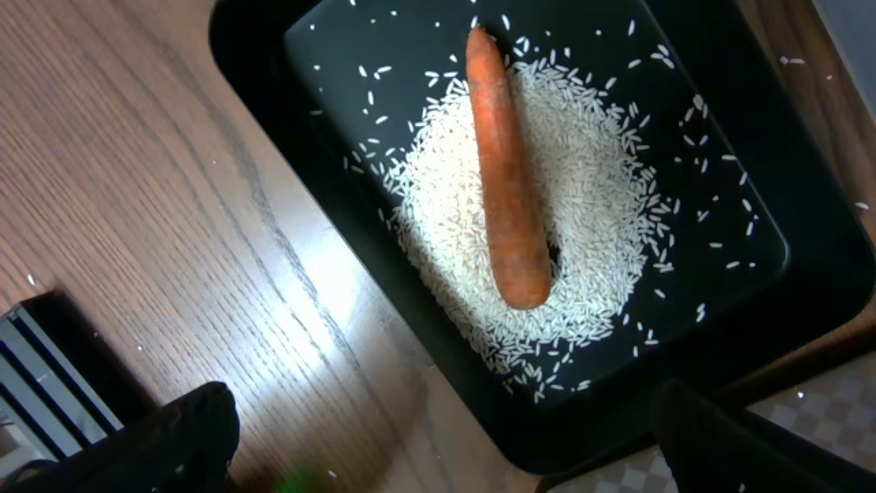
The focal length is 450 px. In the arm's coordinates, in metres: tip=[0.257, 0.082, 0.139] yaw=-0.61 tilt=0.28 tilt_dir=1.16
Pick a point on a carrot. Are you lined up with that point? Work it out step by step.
Carrot: pixel (515, 232)
Where the gripper would land: (455, 260)
Error right in the image ≈ 0.028 m
Error up in the image ≈ 0.019 m
Image right, in the arm's axes = (cos(yaw), sin(yaw)) = (cos(-0.61), sin(-0.61)) = (0.820, -0.573)
Image up, in the arm's axes = (-sin(yaw), cos(yaw)) = (0.573, 0.820)
Move = error right * image right + error up * image up = 0.028 * (0.820, -0.573) + 0.019 * (0.573, 0.820) = (0.034, 0.000) m
Goal = tip + move = (0.257, 0.082) + (0.034, 0.000) = (0.291, 0.082) m
Distance to move = sqrt(0.034^2 + 0.000^2) = 0.034 m
Lined up (within 0.02 m)? 0.034 >= 0.02, so no
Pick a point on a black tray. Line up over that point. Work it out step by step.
Black tray: pixel (780, 301)
Where the gripper would land: (455, 260)
Error right in the image ≈ 0.165 m
Error up in the image ≈ -0.016 m
Image right, in the arm's axes = (cos(yaw), sin(yaw)) = (cos(-0.61), sin(-0.61)) = (0.820, -0.573)
Image up, in the arm's axes = (-sin(yaw), cos(yaw)) = (0.573, 0.820)
Move = error right * image right + error up * image up = 0.165 * (0.820, -0.573) + (-0.016) * (0.573, 0.820) = (0.126, -0.108) m
Goal = tip + move = (0.257, 0.082) + (0.126, -0.108) = (0.383, -0.026) m
Distance to move = sqrt(0.126^2 + (-0.108)^2) = 0.166 m
Lined up before moving (within 0.02 m)? 0.166 >= 0.02, so no
